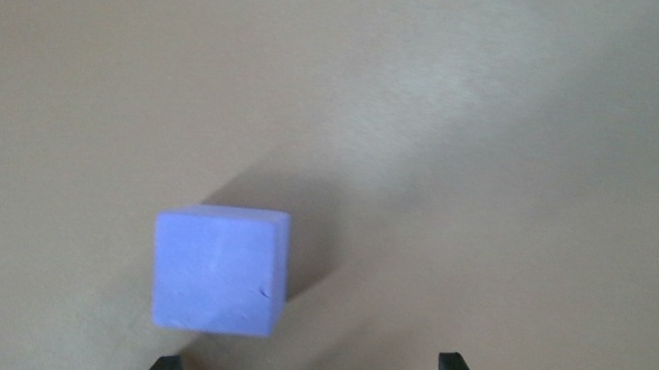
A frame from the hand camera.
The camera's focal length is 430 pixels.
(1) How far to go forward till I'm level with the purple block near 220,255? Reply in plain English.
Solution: Around 5.1 cm forward.
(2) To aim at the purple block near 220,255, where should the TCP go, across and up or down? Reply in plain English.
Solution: Shift 4.8 cm left and 2.8 cm up.
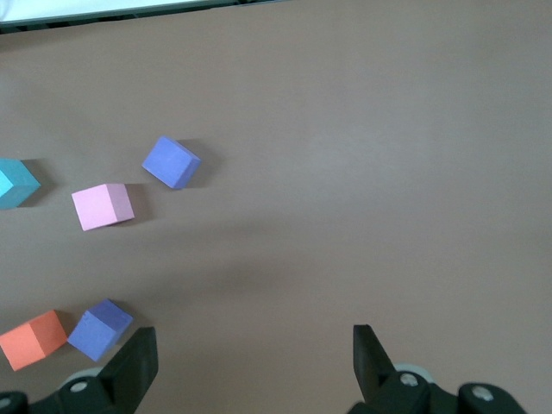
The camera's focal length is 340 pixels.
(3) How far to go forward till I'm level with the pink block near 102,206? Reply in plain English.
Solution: Around 36.2 cm forward.
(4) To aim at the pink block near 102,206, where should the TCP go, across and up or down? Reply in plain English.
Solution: Shift 26.1 cm left and 2.1 cm up.
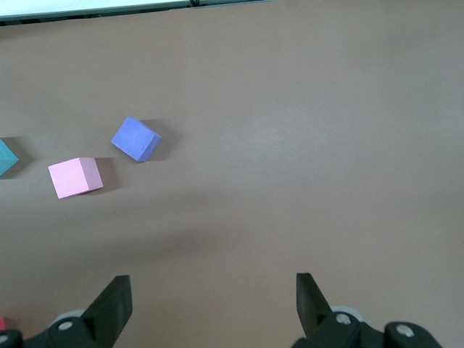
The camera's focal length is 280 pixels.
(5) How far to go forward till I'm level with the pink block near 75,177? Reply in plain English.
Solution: Around 34.4 cm forward.
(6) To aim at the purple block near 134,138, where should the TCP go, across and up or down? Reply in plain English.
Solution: Shift 16.4 cm left and 8.6 cm up.
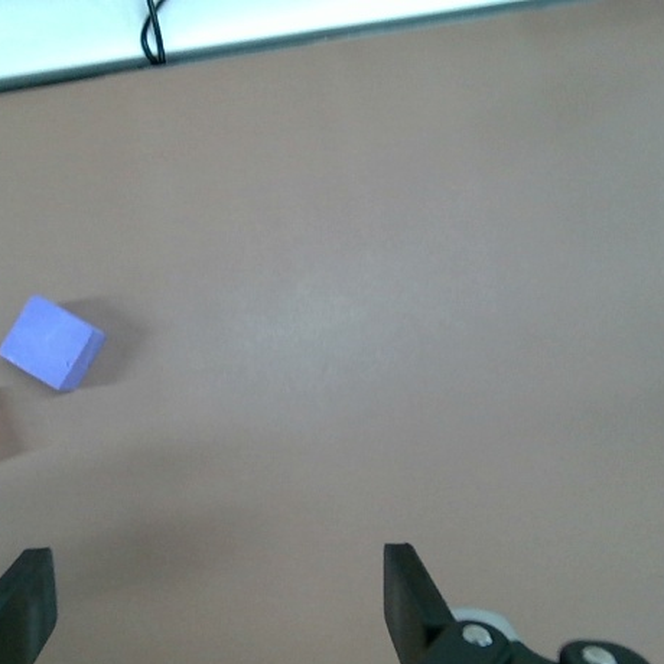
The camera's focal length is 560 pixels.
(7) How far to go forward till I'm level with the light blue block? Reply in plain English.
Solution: Around 30.4 cm forward.
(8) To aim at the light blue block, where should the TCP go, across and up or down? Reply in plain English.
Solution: Shift 15.8 cm left and 3.0 cm up.
